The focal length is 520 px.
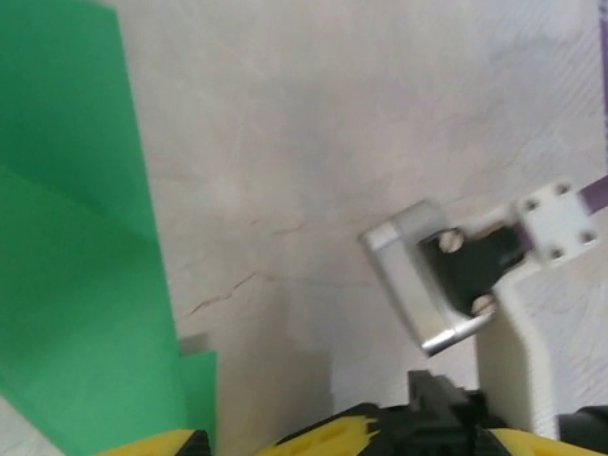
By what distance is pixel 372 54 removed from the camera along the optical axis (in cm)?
22.8

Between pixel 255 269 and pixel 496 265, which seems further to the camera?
pixel 255 269

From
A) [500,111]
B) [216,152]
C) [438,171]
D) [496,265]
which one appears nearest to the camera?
[496,265]

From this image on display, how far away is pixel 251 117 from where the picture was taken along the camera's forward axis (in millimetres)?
182

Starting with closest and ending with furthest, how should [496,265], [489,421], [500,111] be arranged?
1. [496,265]
2. [489,421]
3. [500,111]

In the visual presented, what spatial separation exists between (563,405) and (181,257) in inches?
13.42

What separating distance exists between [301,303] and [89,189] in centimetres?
8.6

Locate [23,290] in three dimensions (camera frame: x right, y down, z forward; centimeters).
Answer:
(-7.0, 1.6, 13.2)

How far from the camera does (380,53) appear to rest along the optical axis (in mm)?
231

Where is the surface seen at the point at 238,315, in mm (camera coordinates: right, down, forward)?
(-22, 30, 175)

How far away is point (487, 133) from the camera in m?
0.30

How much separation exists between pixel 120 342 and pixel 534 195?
0.12m

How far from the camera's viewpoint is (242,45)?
18.0 centimetres

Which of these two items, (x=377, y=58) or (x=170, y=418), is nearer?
(x=170, y=418)

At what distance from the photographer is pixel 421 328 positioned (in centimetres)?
14.1

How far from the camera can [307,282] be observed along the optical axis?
0.649 feet

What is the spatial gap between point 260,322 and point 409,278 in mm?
63

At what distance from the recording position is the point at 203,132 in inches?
6.67

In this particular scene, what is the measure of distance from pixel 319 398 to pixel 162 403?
6.8 centimetres

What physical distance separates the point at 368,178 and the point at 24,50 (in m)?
0.13

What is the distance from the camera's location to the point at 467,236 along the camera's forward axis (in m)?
0.13

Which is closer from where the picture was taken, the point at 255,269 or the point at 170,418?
the point at 170,418

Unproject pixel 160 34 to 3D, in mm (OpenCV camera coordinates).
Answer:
(-42, -57, 160)
